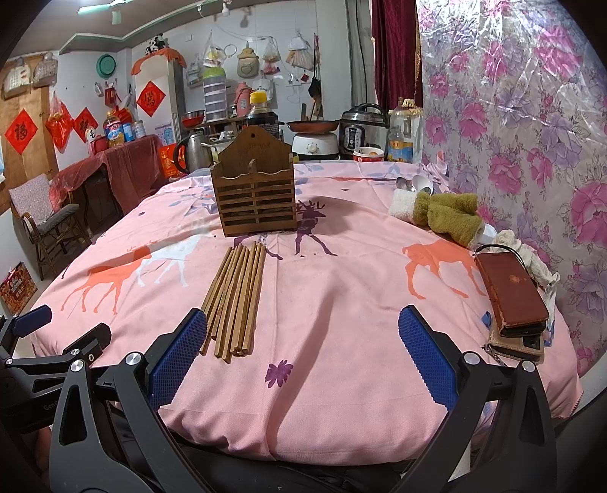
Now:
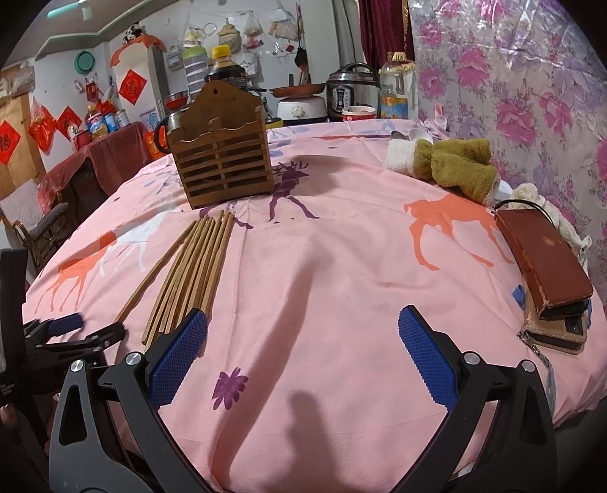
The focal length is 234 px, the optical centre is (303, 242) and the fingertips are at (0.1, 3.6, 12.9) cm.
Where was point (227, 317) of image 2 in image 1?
[269, 326]
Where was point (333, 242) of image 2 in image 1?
[348, 276]
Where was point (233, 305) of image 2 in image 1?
[273, 318]
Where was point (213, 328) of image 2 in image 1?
[258, 334]
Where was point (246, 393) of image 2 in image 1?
[290, 376]
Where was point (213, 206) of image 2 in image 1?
[245, 236]
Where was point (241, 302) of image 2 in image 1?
[280, 316]
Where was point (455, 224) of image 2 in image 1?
[441, 264]
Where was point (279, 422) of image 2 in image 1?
[314, 397]
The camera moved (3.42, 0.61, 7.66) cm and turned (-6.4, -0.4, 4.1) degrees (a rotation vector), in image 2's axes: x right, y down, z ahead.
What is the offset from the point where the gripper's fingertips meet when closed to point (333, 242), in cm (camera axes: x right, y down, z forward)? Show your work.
Match in image 1: (348, 276)
Lens distortion: small
Corrected for the turn = (348, 276) rotated by (6.4, 0.4, -4.1) degrees = (351, 246)
Disparity in x = 351 - 333 = 18 px
Pixels from centre = 351 - 303 = 48 px
Depth = (focal length * move right - pixels from centre * move ahead) / disparity = (234 * 3.42 - 48 * 7.66) / 18 = (800.28 - 367.68) / 18 = 432.6 / 18 = 24.0 cm
Right of the camera = (x - centre x) * depth / focal length = (333 - 303) * 24.0 / 234 = 3.1 cm
Down from the camera = (y - centre y) * depth / focal length = (242 - 242) * 24.0 / 234 = 0.0 cm
From the fingertips = (right, down, depth) - fingertips = (3.1, 0.0, 24.0) - (0.1, 3.6, 12.9) = (3.0, -3.6, 11.1) cm
If I closed now, would that point be between the fingertips? no
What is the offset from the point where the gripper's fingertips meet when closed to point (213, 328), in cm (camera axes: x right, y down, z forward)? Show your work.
Match in image 1: (258, 334)
Lens distortion: too large to triangulate
Depth by eye ≈ 17.3 cm
Right of the camera ≈ -7.5 cm
Down from the camera ≈ 7.1 cm
From the fingertips = (right, down, depth) - fingertips = (-7.5, 7.1, 17.3) - (0.1, 3.6, 12.9) = (-7.6, 3.5, 4.4) cm
If I closed now, would that point be between the fingertips? no
